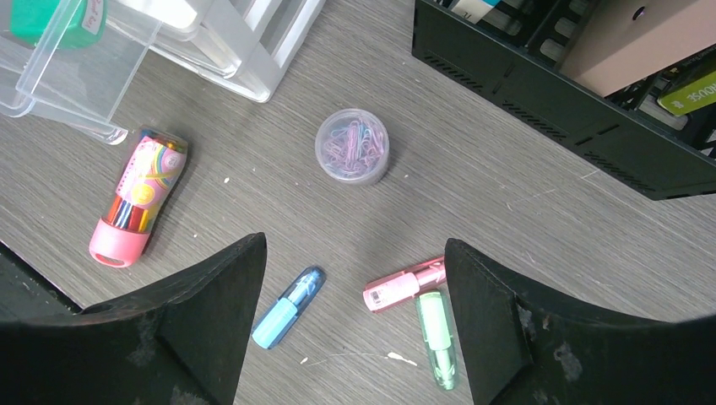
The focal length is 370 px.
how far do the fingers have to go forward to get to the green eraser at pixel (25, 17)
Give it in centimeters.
12.7 cm forward.

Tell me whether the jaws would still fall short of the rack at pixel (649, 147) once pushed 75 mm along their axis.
yes

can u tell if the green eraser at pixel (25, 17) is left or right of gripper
Left, I think.

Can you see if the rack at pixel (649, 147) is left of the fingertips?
no

